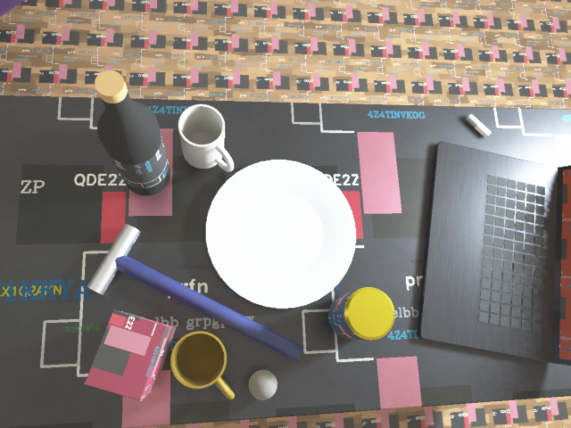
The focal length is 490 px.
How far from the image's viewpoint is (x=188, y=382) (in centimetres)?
67.9

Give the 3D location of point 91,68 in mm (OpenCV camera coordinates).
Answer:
(-731, -549, 1833)

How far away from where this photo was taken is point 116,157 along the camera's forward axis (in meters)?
0.631

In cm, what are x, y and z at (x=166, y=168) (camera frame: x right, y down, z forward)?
(-18.4, -7.0, 75.3)

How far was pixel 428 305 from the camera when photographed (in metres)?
0.806

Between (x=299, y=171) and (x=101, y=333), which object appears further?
(x=299, y=171)

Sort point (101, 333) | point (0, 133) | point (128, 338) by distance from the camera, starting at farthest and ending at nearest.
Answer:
point (0, 133)
point (101, 333)
point (128, 338)

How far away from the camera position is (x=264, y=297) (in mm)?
767

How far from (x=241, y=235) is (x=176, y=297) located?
0.467 ft

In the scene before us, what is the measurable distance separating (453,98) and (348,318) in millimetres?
1605

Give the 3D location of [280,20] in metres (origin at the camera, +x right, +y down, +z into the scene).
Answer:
(-0.020, -0.797, 2.000)

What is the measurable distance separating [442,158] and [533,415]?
1352 mm

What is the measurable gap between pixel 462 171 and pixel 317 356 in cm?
41.7

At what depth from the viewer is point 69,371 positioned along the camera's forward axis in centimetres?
71.7

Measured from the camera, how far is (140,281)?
29.43 inches

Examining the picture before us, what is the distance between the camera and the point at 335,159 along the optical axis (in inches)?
33.80

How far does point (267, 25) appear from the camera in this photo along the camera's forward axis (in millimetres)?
1985

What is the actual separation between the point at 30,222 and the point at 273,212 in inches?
15.02

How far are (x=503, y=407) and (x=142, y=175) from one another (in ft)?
5.333

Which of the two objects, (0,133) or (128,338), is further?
(0,133)

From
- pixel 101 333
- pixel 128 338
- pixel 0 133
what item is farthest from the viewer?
pixel 0 133

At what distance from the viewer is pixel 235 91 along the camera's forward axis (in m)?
1.894
